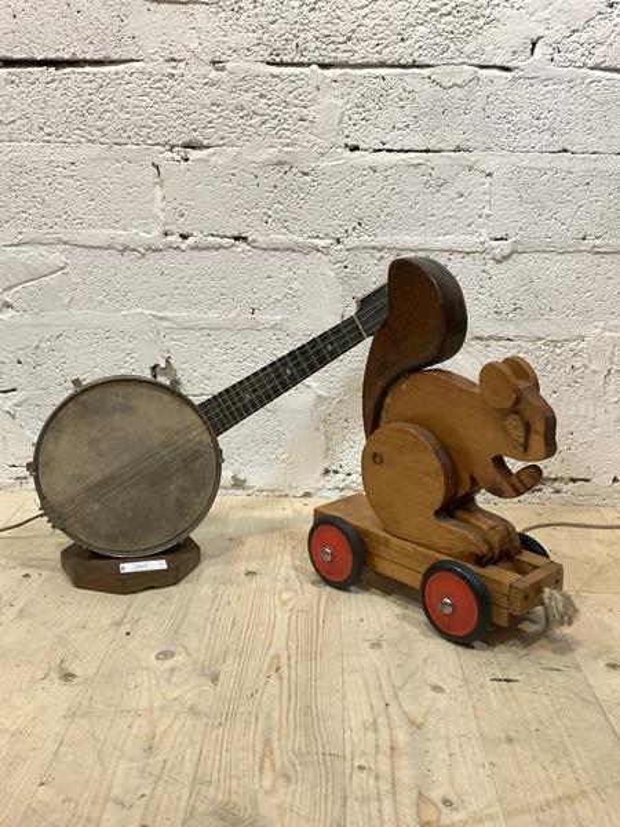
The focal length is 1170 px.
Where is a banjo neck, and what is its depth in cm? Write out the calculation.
Position in the image: (294, 367)
Opposite edges: (208, 422), (386, 306)
Size in pixels = sqrt((386 - 208)^2 + (422 - 306)^2) = 212 px
Physical size: about 24.4 cm
Depth = focal length * physical size / size in pixels = 1170 * 24.4 / 212 = 134.7 cm
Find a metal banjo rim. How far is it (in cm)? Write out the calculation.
Position in the image: (106, 550)
Opposite edges: (62, 400), (188, 535)
Size in pixels = sqrt((188 - 62)^2 + (535 - 400)^2) = 185 px
Physical size: about 21.1 cm
Depth = focal length * physical size / size in pixels = 1170 * 21.1 / 185 = 133.4 cm
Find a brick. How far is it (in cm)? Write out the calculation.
Position in the image: (324, 197)
Opposite edges: (167, 195), (484, 197)
Size in pixels = sqrt((484 - 167)^2 + (197 - 195)^2) = 317 px
Physical size: about 40.4 cm
Depth = focal length * physical size / size in pixels = 1170 * 40.4 / 317 = 149.1 cm
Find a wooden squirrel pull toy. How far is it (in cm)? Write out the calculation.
Position in the image: (441, 469)
Opposite edges: (427, 259), (455, 640)
Size in pixels = sqrt((455 - 427)^2 + (640 - 259)^2) = 382 px
Physical size: about 39.9 cm
Depth = focal length * physical size / size in pixels = 1170 * 39.9 / 382 = 122.2 cm
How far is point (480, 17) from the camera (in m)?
1.44
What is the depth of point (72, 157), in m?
1.50
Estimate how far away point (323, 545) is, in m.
1.33
